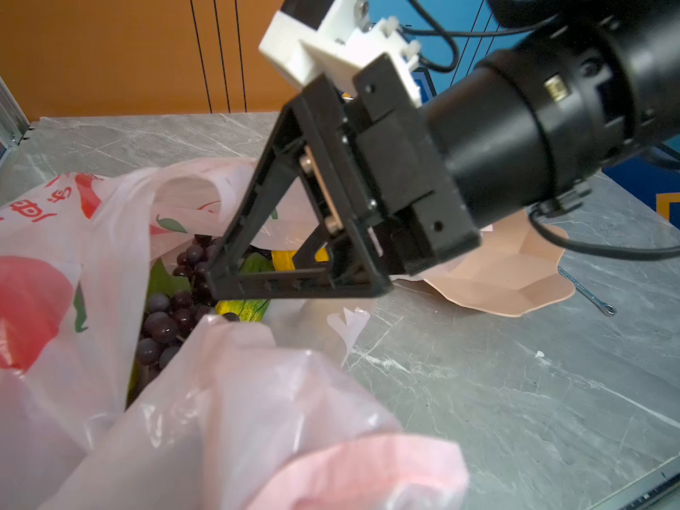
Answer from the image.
Let me know how far beyond point (x=339, y=191) point (x=254, y=38) sits along the viewing direction. -> 17.3 in
Is it point (x=634, y=180) or point (x=259, y=30) that's farther from the camera? -> point (x=634, y=180)
What's the length of the vector from point (x=664, y=41) to point (x=259, y=30)? -> 24.1 in
